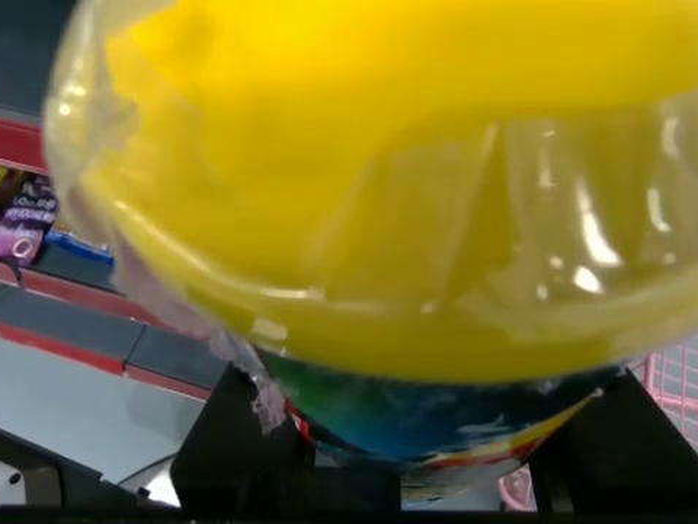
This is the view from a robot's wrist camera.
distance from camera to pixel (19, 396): 1.29 m
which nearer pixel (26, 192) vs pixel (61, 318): Pixel (26, 192)
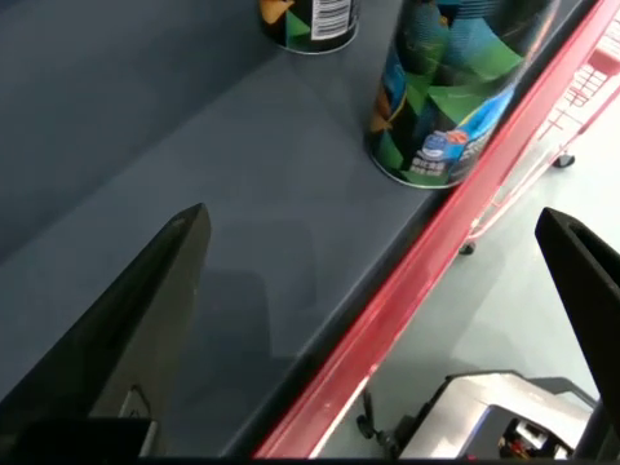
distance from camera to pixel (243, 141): 0.25 m
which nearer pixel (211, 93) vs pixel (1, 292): Pixel (1, 292)
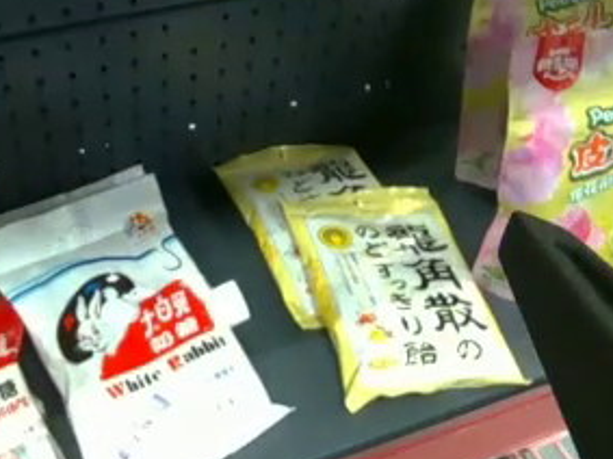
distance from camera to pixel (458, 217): 0.63 m
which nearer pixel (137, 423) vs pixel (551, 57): Pixel (137, 423)
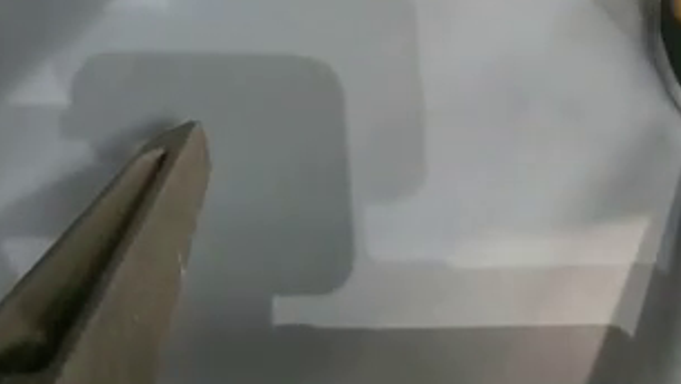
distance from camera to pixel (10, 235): 0.14 m
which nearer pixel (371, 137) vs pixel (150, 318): Pixel (150, 318)
